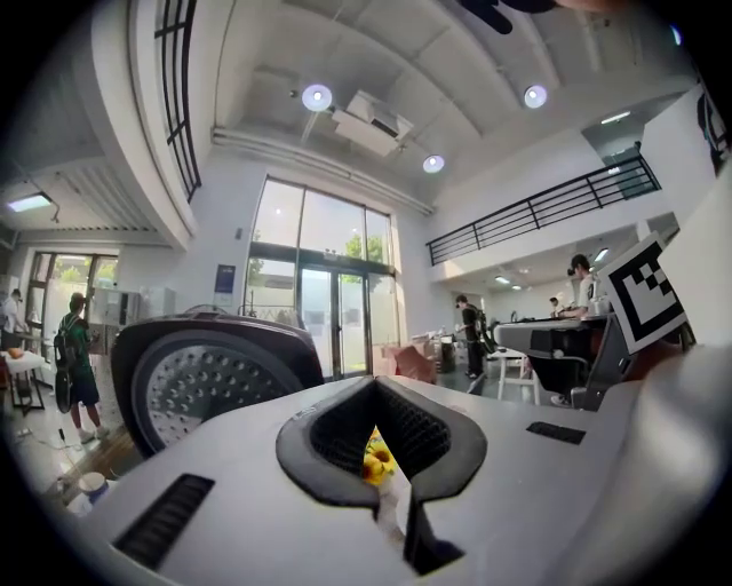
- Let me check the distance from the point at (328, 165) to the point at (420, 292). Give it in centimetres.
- Just about 390.8 cm.
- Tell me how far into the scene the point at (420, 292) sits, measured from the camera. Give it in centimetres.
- About 469.5 cm.
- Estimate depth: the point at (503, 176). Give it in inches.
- Looks like 128.3 in.
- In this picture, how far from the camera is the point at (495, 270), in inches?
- About 155.9 in from the camera.
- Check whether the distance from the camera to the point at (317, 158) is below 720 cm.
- Yes
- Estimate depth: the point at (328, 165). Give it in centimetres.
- It's 333.2 cm away.
